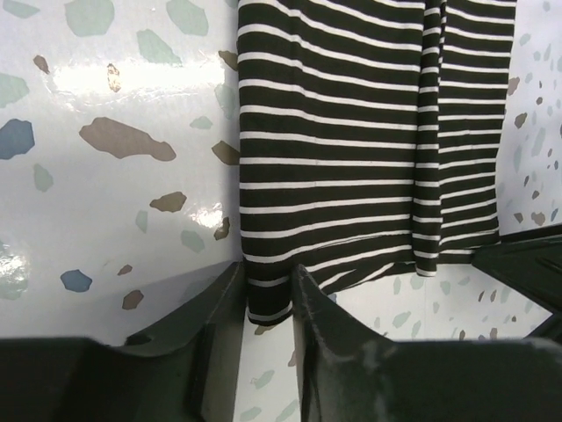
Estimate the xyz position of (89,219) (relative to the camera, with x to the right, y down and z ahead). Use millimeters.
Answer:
(-68, 2, 117)

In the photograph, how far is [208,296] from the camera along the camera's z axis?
4.02 inches

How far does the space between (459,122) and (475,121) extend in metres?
0.017

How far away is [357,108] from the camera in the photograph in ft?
0.547

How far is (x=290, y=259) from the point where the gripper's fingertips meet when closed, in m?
0.012

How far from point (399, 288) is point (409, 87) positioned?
4.72 inches

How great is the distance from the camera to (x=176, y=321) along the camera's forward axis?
8.4 centimetres

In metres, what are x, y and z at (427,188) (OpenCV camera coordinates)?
(0.079, -0.014, 0.191)

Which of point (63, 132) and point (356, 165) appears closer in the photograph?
point (63, 132)

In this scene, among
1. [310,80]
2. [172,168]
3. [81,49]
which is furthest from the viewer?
[310,80]

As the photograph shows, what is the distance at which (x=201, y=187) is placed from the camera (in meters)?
0.137

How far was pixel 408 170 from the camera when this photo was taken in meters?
0.192

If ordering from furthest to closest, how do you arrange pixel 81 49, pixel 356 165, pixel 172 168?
pixel 356 165, pixel 172 168, pixel 81 49

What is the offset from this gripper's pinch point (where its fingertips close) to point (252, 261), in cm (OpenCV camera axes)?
(-0.6, -0.4, -0.3)

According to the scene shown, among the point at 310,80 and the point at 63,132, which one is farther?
the point at 310,80

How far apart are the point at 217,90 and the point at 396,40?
9.8 centimetres

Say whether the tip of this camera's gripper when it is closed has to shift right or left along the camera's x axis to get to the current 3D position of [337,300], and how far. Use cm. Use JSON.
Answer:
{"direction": "right", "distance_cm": 3.6}

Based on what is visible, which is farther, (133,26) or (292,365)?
(292,365)

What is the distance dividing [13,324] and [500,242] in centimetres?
28.2

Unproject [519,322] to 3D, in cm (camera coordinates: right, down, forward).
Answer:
(22.4, 10.4, 32.5)

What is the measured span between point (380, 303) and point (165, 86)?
0.548 ft

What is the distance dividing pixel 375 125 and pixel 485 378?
0.516ft

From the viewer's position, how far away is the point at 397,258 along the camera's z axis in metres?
0.199

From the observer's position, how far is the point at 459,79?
0.668 ft

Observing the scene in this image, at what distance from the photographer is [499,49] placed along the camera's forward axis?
217mm

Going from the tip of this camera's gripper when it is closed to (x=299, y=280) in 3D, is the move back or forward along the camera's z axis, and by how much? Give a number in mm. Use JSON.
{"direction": "back", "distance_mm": 28}

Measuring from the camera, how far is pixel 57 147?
4.29 inches
